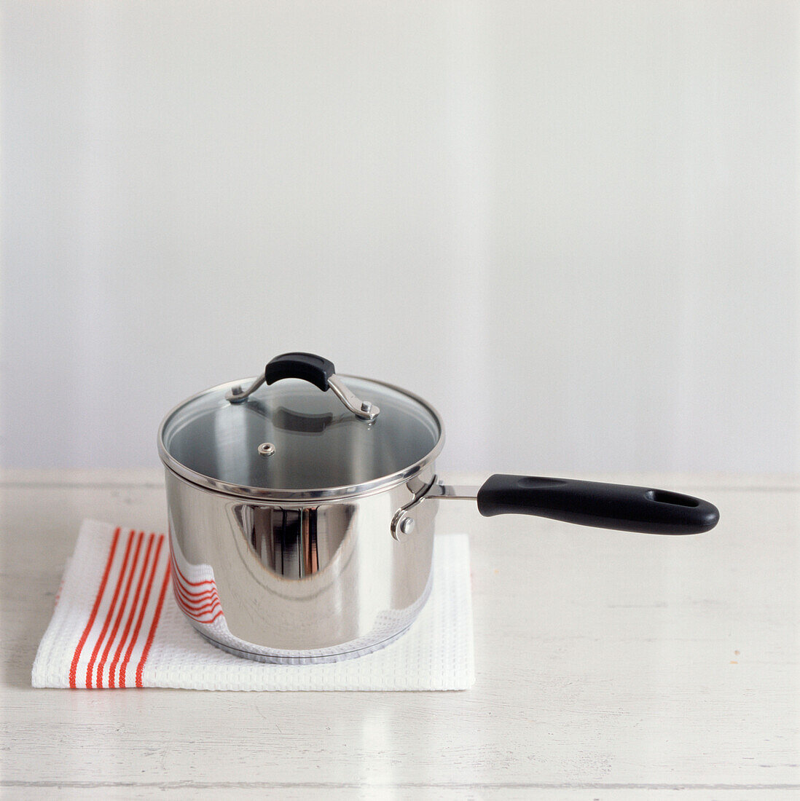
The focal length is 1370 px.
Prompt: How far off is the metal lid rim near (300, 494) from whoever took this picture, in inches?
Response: 32.5in

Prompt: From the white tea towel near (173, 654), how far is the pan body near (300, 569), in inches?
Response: 4.6in

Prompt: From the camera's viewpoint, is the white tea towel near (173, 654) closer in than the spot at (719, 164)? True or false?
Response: True

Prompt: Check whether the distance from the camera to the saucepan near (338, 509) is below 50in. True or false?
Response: True

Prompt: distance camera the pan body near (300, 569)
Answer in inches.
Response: 33.3in

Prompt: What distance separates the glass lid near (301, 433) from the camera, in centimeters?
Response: 91.6cm

